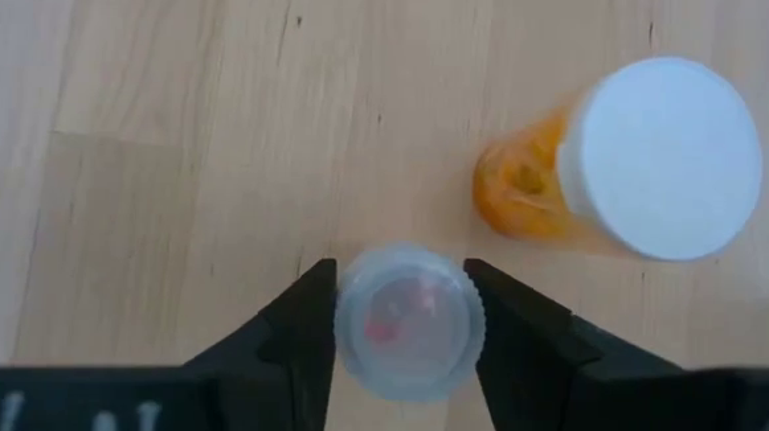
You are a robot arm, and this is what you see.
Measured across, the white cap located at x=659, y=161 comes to 0.04 m.
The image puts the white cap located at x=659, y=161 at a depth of 0.09 m.
